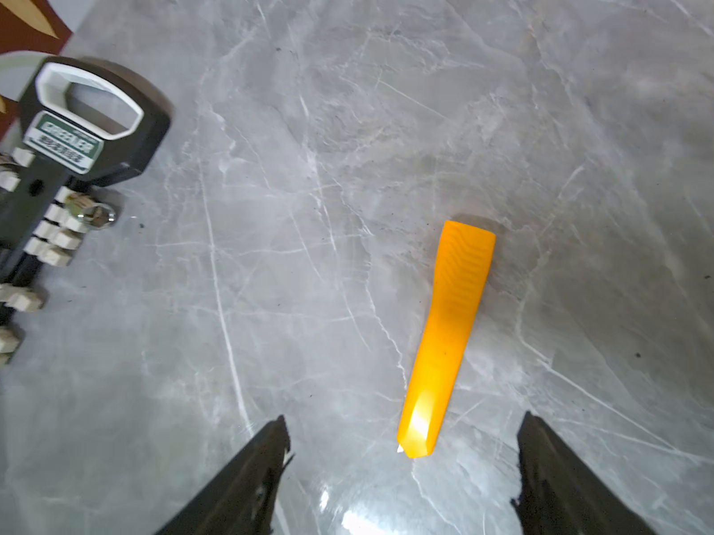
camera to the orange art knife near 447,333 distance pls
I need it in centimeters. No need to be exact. 19
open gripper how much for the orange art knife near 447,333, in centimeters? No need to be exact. 3
